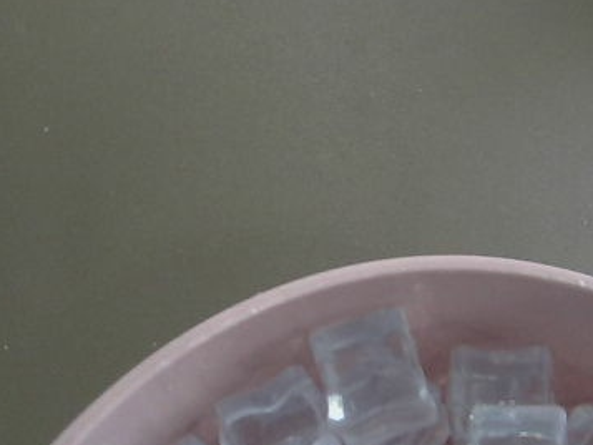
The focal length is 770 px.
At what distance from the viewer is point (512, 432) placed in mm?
171

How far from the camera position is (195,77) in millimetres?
284

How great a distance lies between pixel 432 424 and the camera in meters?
0.171

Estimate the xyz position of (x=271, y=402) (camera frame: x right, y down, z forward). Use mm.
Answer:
(-5, 39, 166)

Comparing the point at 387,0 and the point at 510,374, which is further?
the point at 387,0

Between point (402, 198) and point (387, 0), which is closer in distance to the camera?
point (402, 198)

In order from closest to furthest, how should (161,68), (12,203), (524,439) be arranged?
(524,439), (12,203), (161,68)

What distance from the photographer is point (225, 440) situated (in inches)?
6.54

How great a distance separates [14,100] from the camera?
27.5cm

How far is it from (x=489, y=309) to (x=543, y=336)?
16mm

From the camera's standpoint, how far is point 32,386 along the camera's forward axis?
240mm

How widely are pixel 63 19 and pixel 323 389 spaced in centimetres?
18.9

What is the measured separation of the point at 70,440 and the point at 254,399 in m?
0.039

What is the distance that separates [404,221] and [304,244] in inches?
1.44

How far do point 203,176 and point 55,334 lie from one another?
0.235ft

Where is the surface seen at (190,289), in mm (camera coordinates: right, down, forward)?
(-35, 22, 255)

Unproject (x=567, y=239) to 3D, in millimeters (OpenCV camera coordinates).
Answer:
(97, 6, 271)

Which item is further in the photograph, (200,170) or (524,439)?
(200,170)

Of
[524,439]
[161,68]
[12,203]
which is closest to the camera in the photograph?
[524,439]

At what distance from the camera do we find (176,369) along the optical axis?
0.154 meters

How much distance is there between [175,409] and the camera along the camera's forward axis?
0.164 metres

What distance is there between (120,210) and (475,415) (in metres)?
0.144

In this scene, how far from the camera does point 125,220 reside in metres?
0.262
